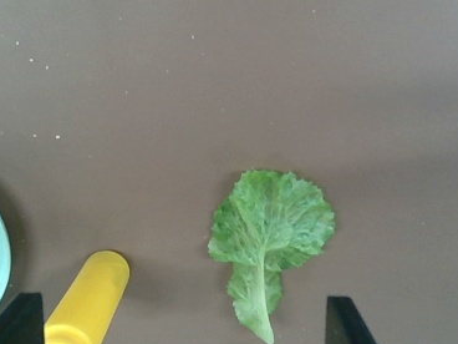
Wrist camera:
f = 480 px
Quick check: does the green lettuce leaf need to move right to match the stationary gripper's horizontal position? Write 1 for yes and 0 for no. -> 0
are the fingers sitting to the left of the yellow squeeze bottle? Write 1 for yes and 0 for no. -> 0
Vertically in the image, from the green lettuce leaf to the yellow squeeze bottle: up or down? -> down
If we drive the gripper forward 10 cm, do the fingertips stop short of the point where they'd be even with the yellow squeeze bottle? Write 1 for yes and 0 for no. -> 1
